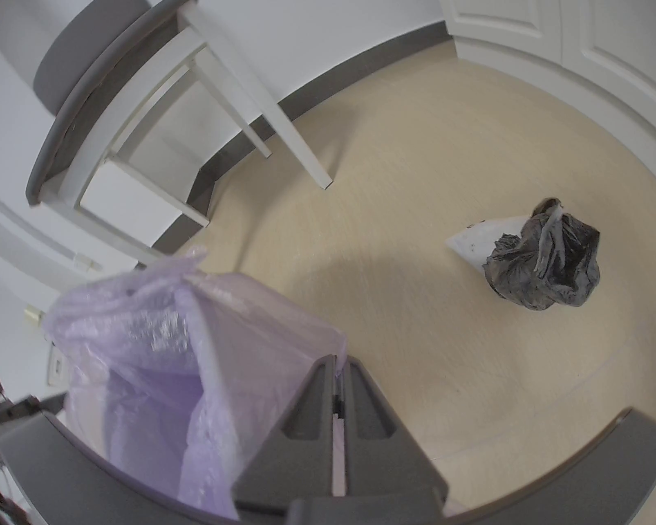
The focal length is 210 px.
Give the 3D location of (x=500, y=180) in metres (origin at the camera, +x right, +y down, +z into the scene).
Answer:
(0.273, -0.125, 0.259)

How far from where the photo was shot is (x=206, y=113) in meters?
0.621

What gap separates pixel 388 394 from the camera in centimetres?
23.6

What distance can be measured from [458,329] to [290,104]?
87.3 centimetres

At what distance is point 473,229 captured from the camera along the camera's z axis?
0.214 metres

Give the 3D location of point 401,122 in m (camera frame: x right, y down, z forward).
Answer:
(0.175, -0.333, 0.426)

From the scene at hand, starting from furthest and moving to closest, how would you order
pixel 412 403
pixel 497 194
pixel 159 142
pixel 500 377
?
pixel 159 142 → pixel 497 194 → pixel 412 403 → pixel 500 377

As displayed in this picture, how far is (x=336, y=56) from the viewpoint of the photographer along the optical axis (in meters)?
0.561

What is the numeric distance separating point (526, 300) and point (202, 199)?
3.090 ft

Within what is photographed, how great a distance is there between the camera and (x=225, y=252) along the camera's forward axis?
550 millimetres

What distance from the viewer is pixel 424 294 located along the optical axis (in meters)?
0.264

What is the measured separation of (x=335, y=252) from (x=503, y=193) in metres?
0.290

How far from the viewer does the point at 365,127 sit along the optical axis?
1.581 feet

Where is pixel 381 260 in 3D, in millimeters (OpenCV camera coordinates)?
(81, -2, 315)

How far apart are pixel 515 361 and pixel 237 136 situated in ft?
3.305

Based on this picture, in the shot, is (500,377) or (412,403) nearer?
(500,377)

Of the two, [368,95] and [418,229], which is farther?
[368,95]

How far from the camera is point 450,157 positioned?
0.322 meters

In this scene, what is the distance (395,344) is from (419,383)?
0.058 meters

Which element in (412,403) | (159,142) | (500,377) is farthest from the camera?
(159,142)

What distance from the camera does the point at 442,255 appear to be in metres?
0.270

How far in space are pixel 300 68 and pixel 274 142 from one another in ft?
0.976

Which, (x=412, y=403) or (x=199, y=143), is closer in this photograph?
(x=412, y=403)
